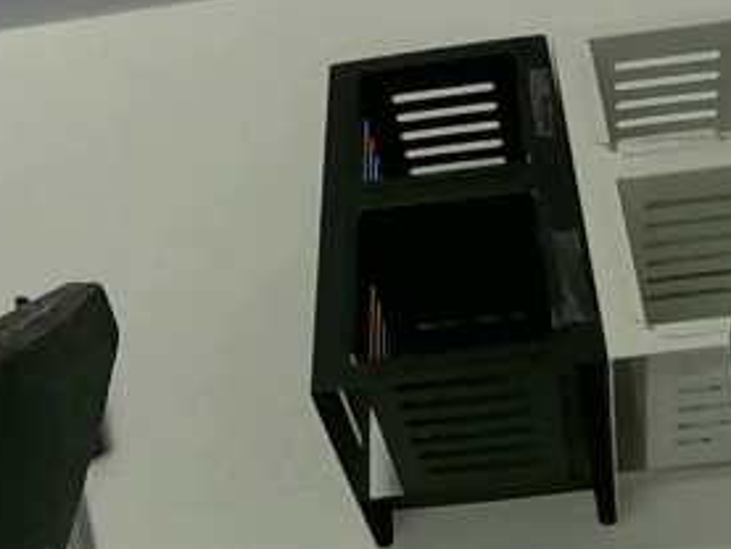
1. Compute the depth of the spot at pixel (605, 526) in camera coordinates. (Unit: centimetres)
That's 46.5 centimetres.
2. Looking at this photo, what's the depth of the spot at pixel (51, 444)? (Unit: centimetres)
13.2 centimetres from the camera.
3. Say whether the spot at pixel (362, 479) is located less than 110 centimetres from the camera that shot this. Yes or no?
yes
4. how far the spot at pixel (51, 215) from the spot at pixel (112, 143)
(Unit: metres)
approx 0.067 metres
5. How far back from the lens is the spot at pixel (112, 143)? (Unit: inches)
I'd estimate 27.5 inches.
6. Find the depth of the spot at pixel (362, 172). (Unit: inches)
It's about 17.7 inches away.
